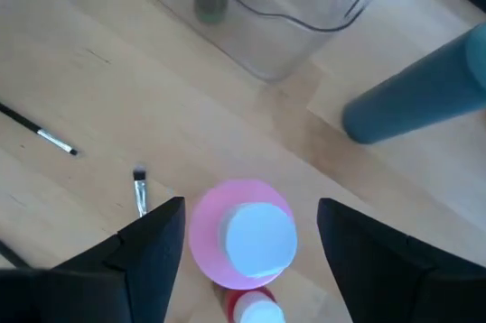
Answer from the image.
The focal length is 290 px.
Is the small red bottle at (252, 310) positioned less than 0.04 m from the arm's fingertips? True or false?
false
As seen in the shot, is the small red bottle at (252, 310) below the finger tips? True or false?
true
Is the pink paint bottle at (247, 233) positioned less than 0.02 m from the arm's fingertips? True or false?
true
